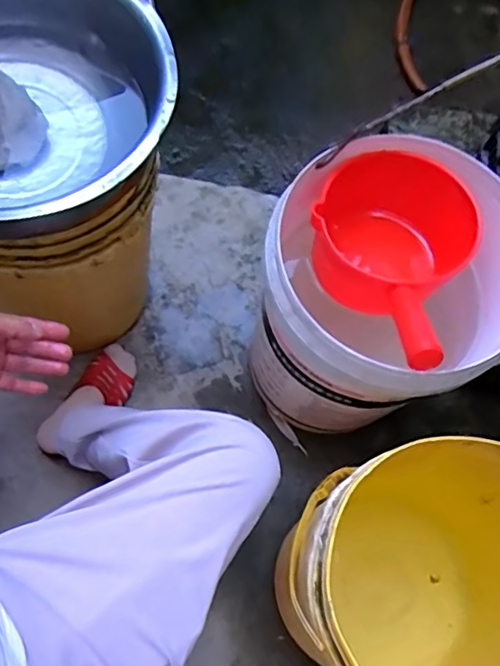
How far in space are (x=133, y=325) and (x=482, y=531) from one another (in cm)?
62.7

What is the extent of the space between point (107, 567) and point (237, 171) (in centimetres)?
113.7

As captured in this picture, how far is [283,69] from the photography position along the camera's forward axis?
5.004ft

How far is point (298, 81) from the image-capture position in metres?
1.51

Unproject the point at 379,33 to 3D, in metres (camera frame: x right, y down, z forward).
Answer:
(0.332, -0.771, 1.614)

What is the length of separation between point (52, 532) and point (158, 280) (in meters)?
0.62

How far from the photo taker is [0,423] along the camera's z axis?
872 millimetres

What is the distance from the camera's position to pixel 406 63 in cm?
153.9

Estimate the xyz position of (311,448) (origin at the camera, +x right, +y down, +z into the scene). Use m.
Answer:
(0.104, 0.204, 0.927)

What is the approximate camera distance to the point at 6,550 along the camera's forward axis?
443mm

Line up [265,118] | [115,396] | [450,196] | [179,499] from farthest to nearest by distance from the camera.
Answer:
[265,118] > [115,396] > [450,196] > [179,499]

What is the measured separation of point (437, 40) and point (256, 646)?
179.0 centimetres

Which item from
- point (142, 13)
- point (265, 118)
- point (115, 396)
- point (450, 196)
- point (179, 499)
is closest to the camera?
point (179, 499)

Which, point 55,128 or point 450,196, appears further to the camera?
point 450,196

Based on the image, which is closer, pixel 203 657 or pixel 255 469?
pixel 255 469

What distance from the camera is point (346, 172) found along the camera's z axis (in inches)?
28.47

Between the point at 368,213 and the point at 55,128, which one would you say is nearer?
the point at 55,128

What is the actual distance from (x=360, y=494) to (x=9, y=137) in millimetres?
620

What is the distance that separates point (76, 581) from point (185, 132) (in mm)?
1171

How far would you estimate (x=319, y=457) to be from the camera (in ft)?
3.04

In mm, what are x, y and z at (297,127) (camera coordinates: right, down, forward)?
(113, -514, 1517)

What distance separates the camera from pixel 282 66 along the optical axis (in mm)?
1526

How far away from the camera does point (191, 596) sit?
1.419 feet
